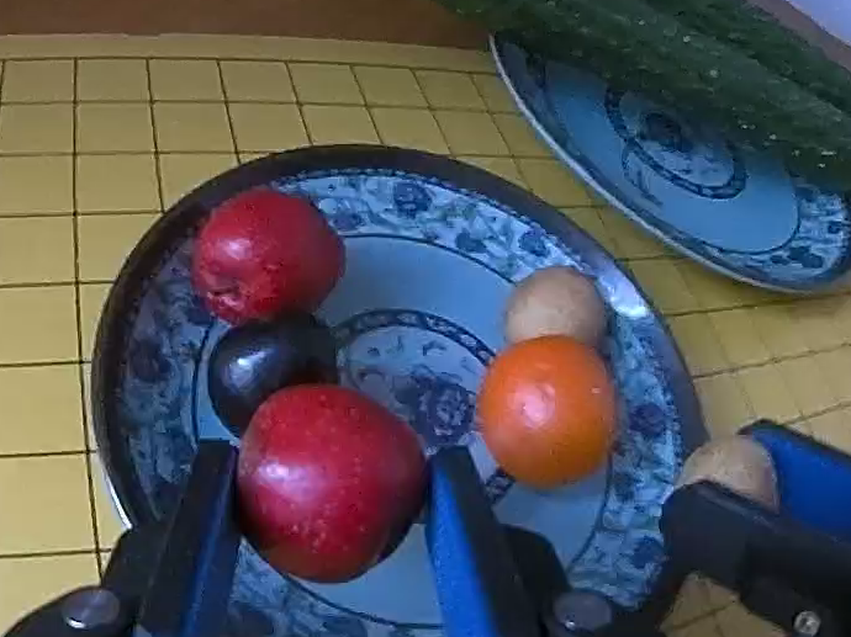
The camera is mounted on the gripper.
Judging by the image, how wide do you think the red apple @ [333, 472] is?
1.1 inches

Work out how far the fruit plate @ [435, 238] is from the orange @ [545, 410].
2.8 inches

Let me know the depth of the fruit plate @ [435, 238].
8.2 inches

